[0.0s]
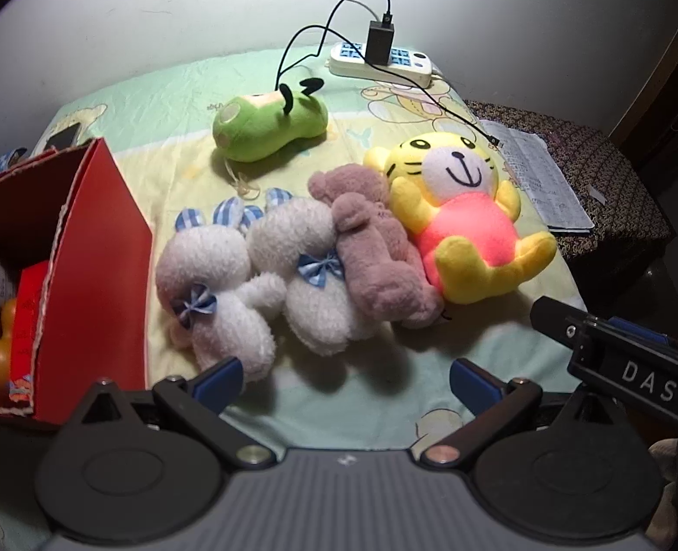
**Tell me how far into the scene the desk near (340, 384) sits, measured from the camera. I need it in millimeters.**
The depth at the desk near (340, 384) is 232 mm.

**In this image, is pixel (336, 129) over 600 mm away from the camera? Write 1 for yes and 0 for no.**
0

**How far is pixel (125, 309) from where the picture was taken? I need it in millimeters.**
The distance between the camera and pixel (125, 309) comes out to 216 mm.

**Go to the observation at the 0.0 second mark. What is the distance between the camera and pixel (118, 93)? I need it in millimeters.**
The estimated depth of pixel (118, 93) from the camera is 404 mm.

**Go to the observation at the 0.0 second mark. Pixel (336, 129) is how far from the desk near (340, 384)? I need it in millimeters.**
The desk near (340, 384) and pixel (336, 129) are 296 mm apart.

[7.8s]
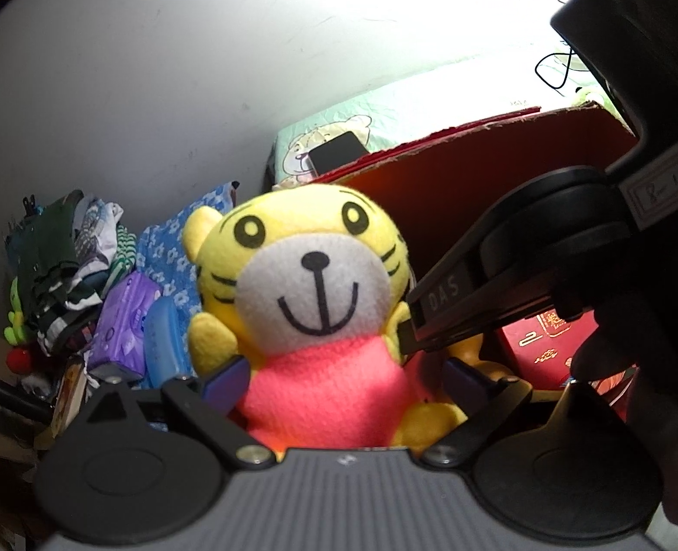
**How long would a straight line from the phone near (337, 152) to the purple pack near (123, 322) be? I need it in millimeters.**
A straight line from the phone near (337, 152) to the purple pack near (123, 322) would be 371 mm long.

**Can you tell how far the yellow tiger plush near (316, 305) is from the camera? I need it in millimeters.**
The yellow tiger plush near (316, 305) appears at a camera distance of 139 mm.

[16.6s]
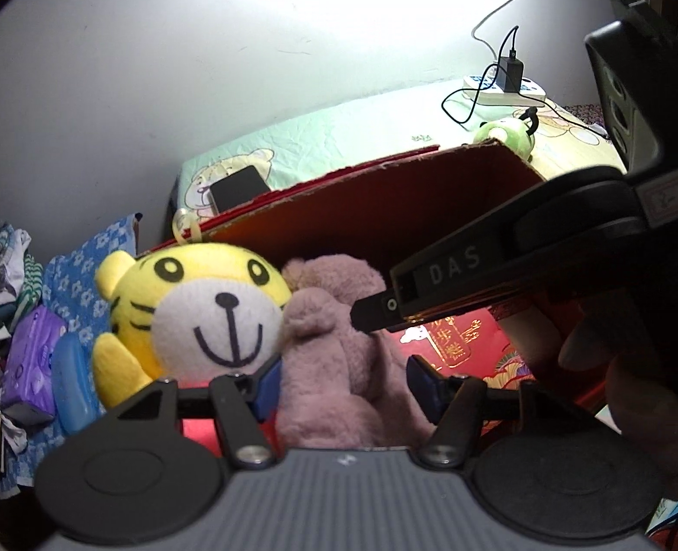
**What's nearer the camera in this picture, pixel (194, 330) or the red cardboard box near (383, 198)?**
Of the red cardboard box near (383, 198) and pixel (194, 330), the one nearer the lens is pixel (194, 330).

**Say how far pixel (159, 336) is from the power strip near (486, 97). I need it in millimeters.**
The power strip near (486, 97) lies at a distance from pixel (159, 336) of about 620 mm.

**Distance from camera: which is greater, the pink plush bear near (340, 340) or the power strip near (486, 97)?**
Of the pink plush bear near (340, 340) and the power strip near (486, 97), the more remote from the camera is the power strip.

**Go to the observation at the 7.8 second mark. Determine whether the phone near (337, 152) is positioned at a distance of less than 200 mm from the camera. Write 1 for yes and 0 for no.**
0

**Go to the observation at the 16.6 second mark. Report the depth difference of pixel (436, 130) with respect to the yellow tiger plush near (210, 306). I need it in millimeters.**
The extra depth of pixel (436, 130) over the yellow tiger plush near (210, 306) is 310 mm.

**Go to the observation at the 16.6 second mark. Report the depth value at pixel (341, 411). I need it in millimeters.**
The image puts pixel (341, 411) at a depth of 117 mm.

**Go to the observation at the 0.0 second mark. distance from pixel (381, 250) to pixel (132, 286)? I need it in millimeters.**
distance from pixel (381, 250) to pixel (132, 286) is roughly 207 mm

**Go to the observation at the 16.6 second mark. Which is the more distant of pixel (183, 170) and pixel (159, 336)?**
Of pixel (183, 170) and pixel (159, 336), the one with the larger depth is pixel (183, 170).

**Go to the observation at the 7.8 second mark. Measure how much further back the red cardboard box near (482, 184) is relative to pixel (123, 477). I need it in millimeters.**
Along the optical axis, the red cardboard box near (482, 184) is offset behind pixel (123, 477) by 161 mm.

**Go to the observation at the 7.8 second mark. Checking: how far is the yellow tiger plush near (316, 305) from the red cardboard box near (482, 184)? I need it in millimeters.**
The 3D distance between the yellow tiger plush near (316, 305) and the red cardboard box near (482, 184) comes to 149 mm.

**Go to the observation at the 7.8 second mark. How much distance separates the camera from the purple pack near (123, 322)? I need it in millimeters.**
In camera coordinates, the purple pack near (123, 322) has a depth of 360 mm.

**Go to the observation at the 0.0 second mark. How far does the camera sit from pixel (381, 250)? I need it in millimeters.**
From the look of it, pixel (381, 250) is 211 mm from the camera.

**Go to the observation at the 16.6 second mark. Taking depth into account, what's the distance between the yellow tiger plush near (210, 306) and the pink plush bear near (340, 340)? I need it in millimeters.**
The Euclidean distance from the yellow tiger plush near (210, 306) to the pink plush bear near (340, 340) measures 64 mm.

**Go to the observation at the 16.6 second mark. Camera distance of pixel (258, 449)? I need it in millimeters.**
The camera is separated from pixel (258, 449) by 62 mm.

